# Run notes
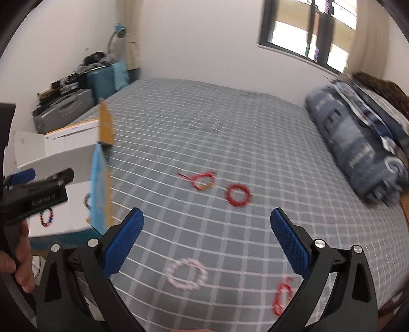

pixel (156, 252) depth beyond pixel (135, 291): 7 cm
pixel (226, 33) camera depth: 82 cm
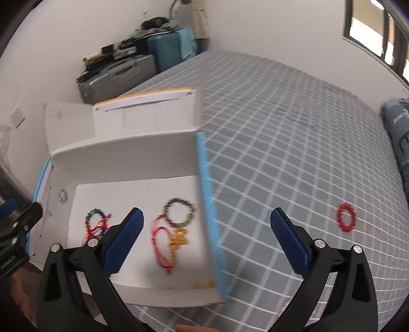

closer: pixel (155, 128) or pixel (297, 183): pixel (297, 183)
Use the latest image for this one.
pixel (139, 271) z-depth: 21 cm
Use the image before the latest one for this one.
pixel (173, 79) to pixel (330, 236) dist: 134 cm
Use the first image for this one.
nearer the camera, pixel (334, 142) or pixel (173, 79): pixel (334, 142)
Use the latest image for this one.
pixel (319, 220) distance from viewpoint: 26 cm
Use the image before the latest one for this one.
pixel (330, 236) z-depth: 31 cm
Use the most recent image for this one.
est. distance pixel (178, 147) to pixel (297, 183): 27 cm
